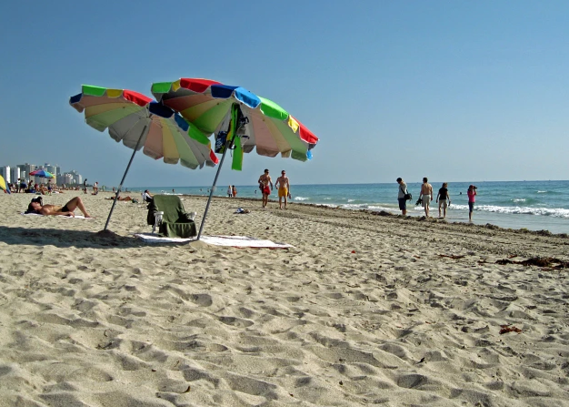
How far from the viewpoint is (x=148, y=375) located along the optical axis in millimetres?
2593

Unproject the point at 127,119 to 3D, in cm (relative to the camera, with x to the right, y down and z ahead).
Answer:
(-299, -160, 876)

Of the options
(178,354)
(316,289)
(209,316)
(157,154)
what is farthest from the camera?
(157,154)

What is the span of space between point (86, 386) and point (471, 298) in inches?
149

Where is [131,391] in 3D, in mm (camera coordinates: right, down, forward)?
(-785, 962, 2357)

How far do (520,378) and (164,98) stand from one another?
21.4ft

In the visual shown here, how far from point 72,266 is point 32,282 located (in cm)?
85

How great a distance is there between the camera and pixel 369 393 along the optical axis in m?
2.56

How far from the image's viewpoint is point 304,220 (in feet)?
48.7

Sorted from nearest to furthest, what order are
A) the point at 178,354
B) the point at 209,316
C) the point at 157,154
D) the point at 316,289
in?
the point at 178,354
the point at 209,316
the point at 316,289
the point at 157,154

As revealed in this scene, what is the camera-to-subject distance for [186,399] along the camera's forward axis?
2315 millimetres

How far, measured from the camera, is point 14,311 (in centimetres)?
347

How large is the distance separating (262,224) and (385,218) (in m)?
6.71

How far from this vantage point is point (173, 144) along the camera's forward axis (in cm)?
893

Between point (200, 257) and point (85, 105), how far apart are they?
355cm

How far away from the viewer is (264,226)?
11917 mm

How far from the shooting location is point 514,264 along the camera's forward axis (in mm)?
6818

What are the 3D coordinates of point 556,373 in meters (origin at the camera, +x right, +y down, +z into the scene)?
(1.82, 1.13, 2.94)

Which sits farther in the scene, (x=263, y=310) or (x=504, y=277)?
(x=504, y=277)

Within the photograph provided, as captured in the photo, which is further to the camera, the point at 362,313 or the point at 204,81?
the point at 204,81

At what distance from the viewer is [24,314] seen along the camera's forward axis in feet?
11.3

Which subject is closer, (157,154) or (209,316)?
(209,316)

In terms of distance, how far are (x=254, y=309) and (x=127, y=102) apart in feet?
16.7
